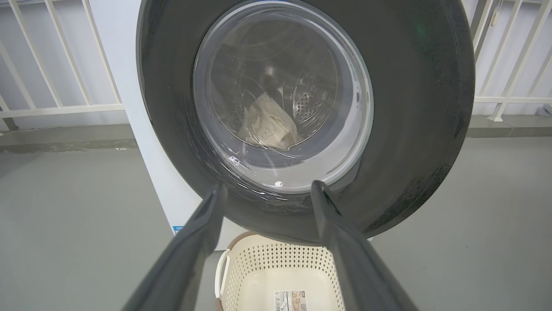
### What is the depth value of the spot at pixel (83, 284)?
about 52.1 centimetres

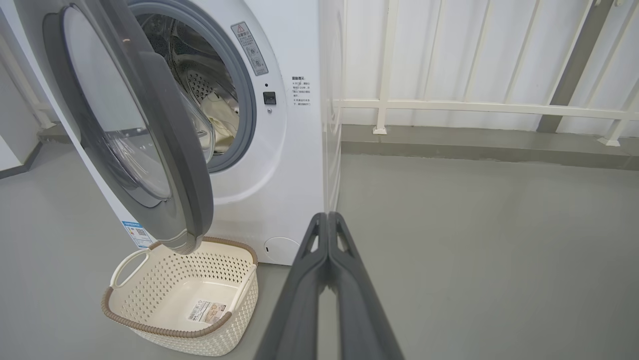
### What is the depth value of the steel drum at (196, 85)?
about 71.9 centimetres

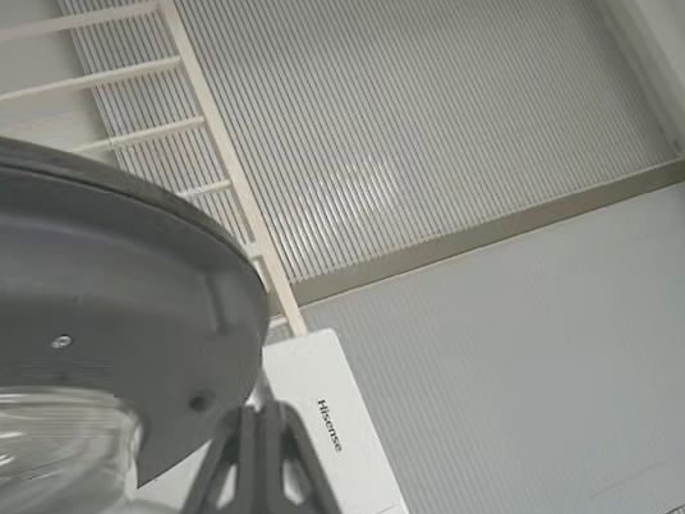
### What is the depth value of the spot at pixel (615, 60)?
about 182.6 centimetres

